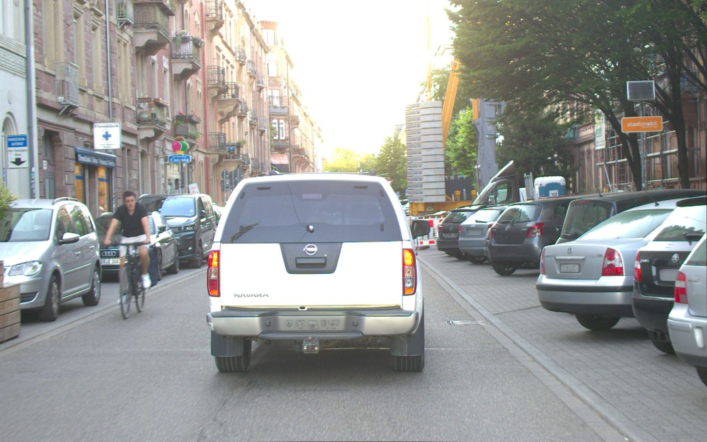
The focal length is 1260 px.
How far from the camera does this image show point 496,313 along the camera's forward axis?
1774 centimetres

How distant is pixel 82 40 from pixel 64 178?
4304mm

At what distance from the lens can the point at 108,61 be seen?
40034 mm

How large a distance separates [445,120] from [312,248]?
41326 mm

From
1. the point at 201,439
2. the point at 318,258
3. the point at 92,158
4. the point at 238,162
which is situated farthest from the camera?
the point at 238,162

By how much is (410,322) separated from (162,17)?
37771 millimetres

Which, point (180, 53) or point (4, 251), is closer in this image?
point (4, 251)

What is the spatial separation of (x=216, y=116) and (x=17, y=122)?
37.0m

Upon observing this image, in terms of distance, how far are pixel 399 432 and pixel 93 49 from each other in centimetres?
3102

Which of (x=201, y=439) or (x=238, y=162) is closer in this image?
(x=201, y=439)

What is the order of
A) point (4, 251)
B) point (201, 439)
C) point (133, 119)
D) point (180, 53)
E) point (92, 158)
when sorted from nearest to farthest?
point (201, 439) < point (4, 251) < point (92, 158) < point (133, 119) < point (180, 53)

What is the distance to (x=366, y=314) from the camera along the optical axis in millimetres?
10078

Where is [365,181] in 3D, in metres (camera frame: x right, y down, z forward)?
(0.11, -0.28, 10.29)

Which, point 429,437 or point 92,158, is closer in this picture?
point 429,437

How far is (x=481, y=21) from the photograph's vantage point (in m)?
37.1

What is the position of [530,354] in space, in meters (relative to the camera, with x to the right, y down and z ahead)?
(1.82, 1.40, 12.84)

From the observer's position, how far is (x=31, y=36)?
30.4 metres

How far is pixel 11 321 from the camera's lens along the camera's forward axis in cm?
1385

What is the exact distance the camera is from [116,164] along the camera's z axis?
41208mm

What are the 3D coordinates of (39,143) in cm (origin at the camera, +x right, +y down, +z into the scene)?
(-686, -159, 2779)

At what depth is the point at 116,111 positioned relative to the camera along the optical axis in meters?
40.4

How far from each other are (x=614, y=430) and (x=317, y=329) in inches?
105

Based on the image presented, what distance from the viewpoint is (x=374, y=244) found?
396 inches
